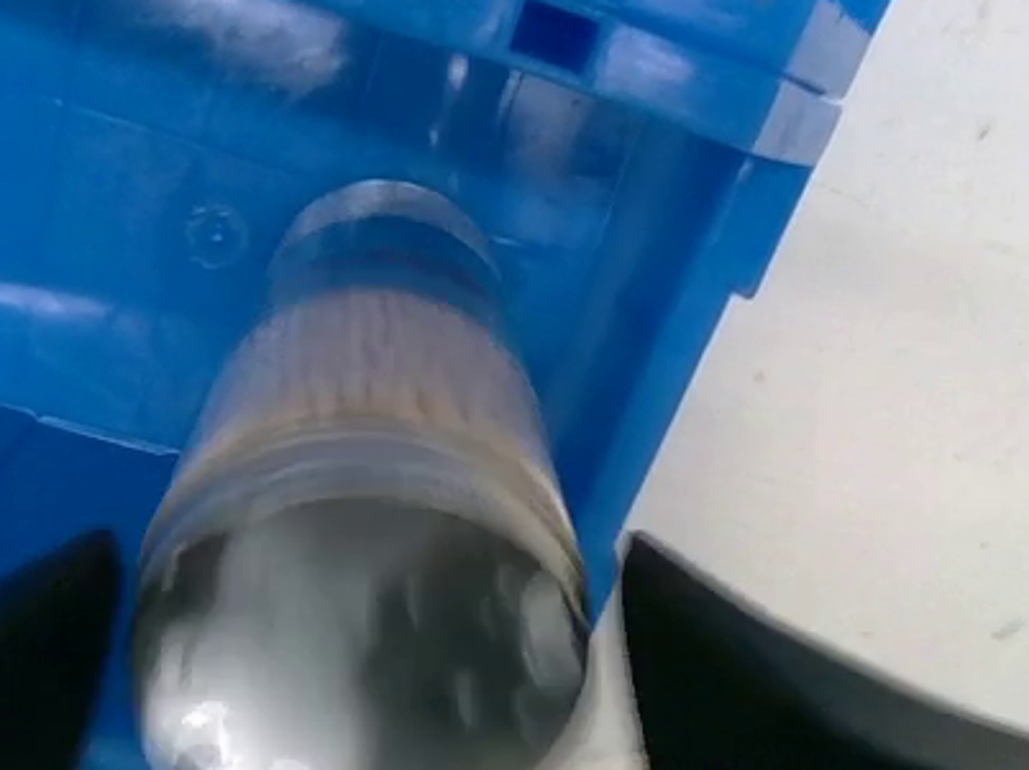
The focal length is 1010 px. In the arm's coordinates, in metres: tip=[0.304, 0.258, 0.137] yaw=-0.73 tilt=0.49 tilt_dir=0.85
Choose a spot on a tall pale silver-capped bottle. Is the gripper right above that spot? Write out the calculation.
Tall pale silver-capped bottle: at (359, 625)
Going straight down, the gripper lands at: (365, 554)
Gap right in the image ≈ 0.000 m
Gap up in the image ≈ 0.008 m (measured in the arm's xy plane; from this camera angle, the point appears below the landing spot)
Image right, in the arm's axes = (cos(yaw), sin(yaw)) = (cos(-0.73), sin(-0.73)) = (0.745, -0.667)
Image up, in the arm's axes = (-sin(yaw), cos(yaw)) = (0.667, 0.745)
Move = gap right × image right + gap up × image up = 0.000 × (0.745, -0.667) + 0.008 × (0.667, 0.745) = (0.005, 0.006) m
Target = tip + move = (0.304, 0.258) + (0.005, 0.006) = (0.309, 0.264) m
Distance to move = √(0.005² + 0.006²) = 0.008 m
Lined up (within 0.02 m)? 0.008 < 0.02, so yes
